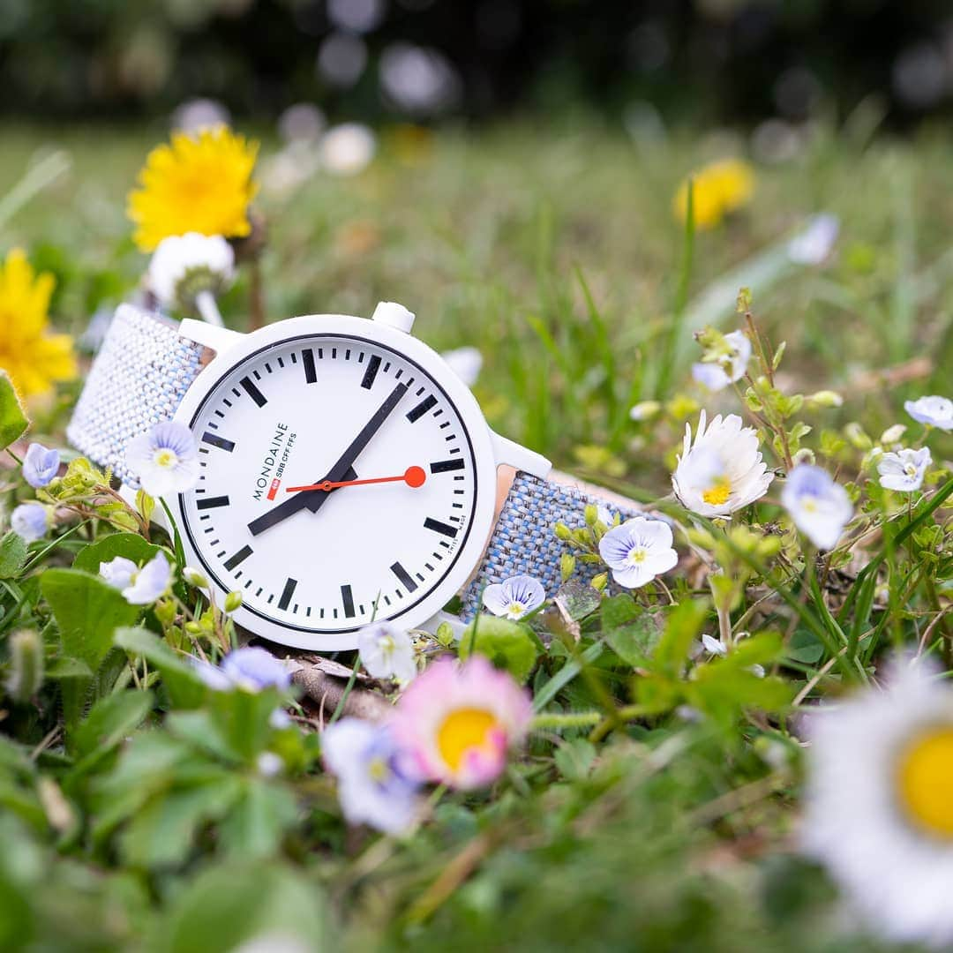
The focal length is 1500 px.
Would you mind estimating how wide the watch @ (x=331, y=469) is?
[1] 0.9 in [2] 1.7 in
[2]
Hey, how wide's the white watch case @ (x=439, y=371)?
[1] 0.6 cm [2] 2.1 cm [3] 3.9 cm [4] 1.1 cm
[3]
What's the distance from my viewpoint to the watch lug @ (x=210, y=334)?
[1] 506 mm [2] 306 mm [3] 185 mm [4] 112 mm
[3]
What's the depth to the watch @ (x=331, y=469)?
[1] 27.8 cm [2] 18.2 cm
[2]
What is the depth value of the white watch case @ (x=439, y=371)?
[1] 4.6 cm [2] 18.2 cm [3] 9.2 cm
[2]
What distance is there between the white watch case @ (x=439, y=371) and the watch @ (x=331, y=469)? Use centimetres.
1.8 cm
